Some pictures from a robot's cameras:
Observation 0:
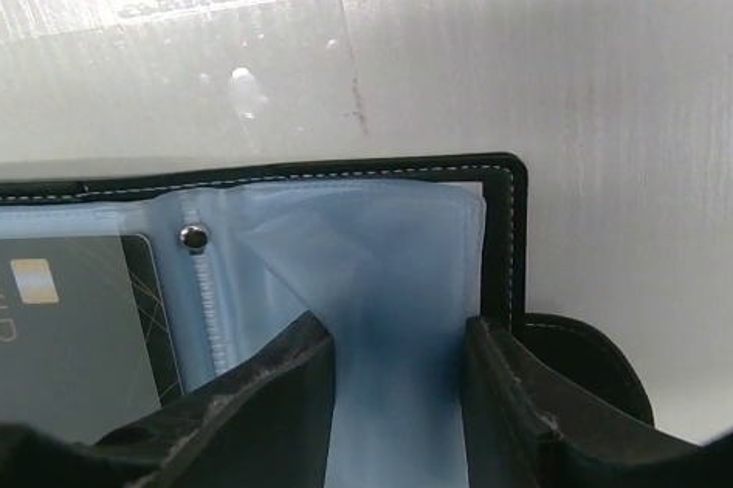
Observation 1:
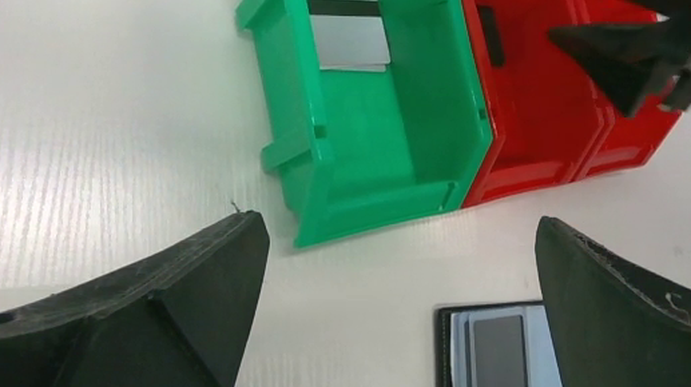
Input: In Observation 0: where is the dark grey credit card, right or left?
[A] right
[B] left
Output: [B] left
